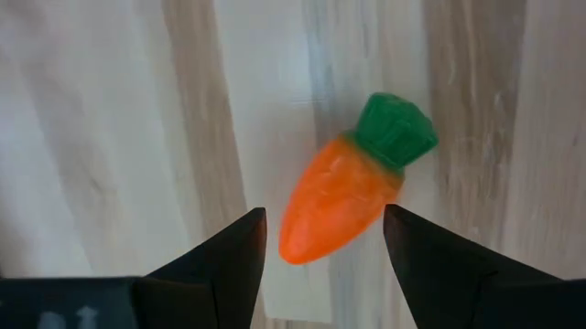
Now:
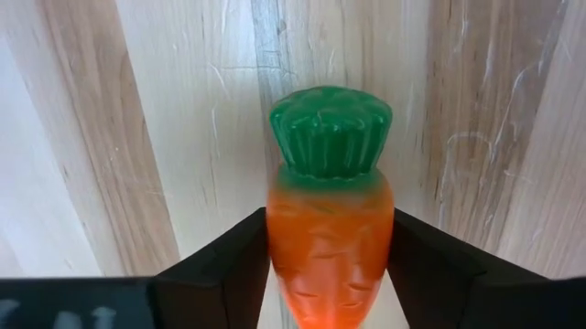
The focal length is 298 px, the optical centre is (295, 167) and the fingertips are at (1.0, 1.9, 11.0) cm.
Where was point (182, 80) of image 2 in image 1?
[262, 110]
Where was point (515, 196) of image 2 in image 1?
[510, 186]
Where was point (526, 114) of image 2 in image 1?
[506, 123]
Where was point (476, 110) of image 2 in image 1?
[469, 121]
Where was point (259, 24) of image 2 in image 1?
[313, 71]
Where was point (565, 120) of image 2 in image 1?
[537, 126]
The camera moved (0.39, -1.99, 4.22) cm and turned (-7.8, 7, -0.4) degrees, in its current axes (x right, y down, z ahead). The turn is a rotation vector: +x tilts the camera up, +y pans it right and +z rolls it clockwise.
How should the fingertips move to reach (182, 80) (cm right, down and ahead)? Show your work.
Match in image 1: (262, 110)
Lens distortion: small
With the camera's turn undone = (262, 110) rotated by (7.8, -7, 0.4) degrees = (223, 64)
Parallax in x = 223 - 182 = 41 px
Pixels from centre = 223 - 295 = -72 px
Depth = (focal length × move right - pixels from centre × move ahead) / parallax = (298 × 0.39 - (-72) × 4.22) / 41 = (116.22 - (-303.84)) / 41 = 420.06 / 41 = 10.2 cm
Right of the camera = (x - centre x) × depth / focal length = (182 - 295) × 10.2 / 298 = -3.9 cm
Down from the camera = (y - centre y) × depth / focal length = (80 - 167) × 10.2 / 298 = -3.0 cm
From the fingertips = (right, down, depth) - fingertips = (-3.9, -3.0, 10.2) - (1.0, 1.9, 11.0) = (-4.9, -4.9, -0.8) cm
If I closed now, would that point be between the fingertips? no
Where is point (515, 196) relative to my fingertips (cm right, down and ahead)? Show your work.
Match in image 1: (510, 186)
Lens distortion: small
With the camera's turn undone = (510, 186) rotated by (7.8, -7, 0.4) degrees = (459, 147)
Parallax in x = 459 - 515 = -56 px
Pixels from centre = 459 - 295 = 164 px
Depth = (focal length × move right - pixels from centre × move ahead) / parallax = (298 × 0.39 - 164 × 4.22) / (-56) = (116.22 - 692.08) / (-56) = -575.86 / (-56) = 10.3 cm
Right of the camera = (x - centre x) × depth / focal length = (515 - 295) × 10.3 / 298 = 7.6 cm
Down from the camera = (y - centre y) × depth / focal length = (196 - 167) × 10.3 / 298 = 1.0 cm
From the fingertips = (right, down, depth) - fingertips = (7.6, 1.0, 10.3) - (1.0, 1.9, 11.0) = (6.6, -0.9, -0.7) cm
If I closed now, would that point be between the fingertips? no
